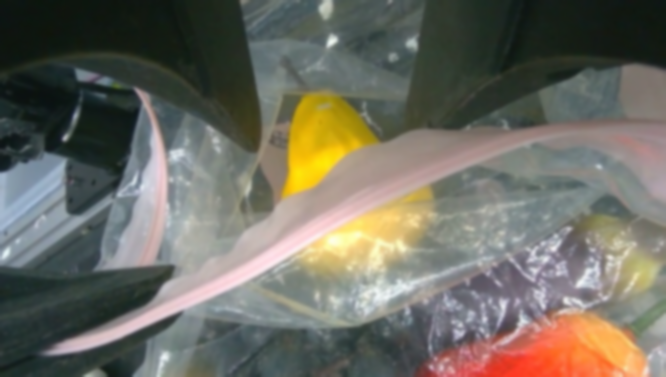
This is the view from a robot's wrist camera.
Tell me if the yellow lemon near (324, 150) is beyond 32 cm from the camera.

no

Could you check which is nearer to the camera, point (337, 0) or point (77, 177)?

point (337, 0)

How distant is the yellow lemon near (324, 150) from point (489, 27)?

9.7 cm

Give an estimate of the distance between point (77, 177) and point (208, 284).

39.5 cm

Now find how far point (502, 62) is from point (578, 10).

1.7 cm

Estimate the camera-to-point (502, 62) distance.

7.0 cm

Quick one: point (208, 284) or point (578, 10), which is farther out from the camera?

point (208, 284)

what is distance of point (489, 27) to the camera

7.4 cm

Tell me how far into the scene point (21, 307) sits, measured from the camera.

7.8 cm

